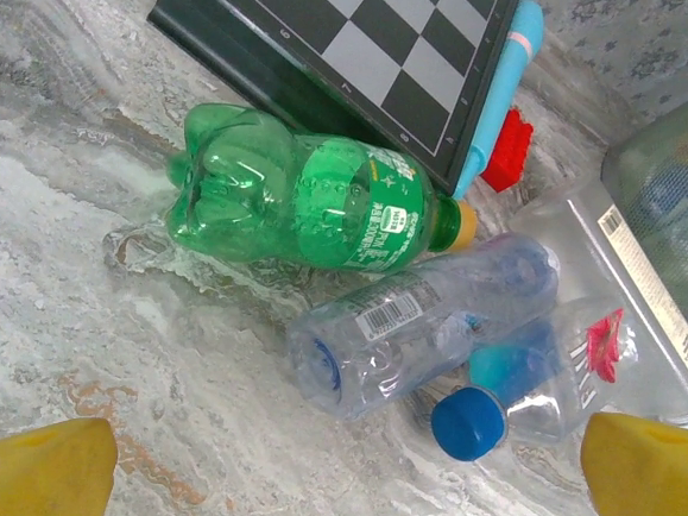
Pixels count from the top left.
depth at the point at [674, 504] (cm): 7
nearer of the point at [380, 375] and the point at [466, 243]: point at [380, 375]
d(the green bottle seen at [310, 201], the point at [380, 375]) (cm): 7
